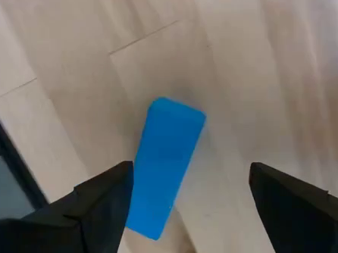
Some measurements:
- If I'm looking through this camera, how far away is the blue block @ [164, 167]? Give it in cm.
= 11.3
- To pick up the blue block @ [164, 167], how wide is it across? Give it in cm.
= 2.4
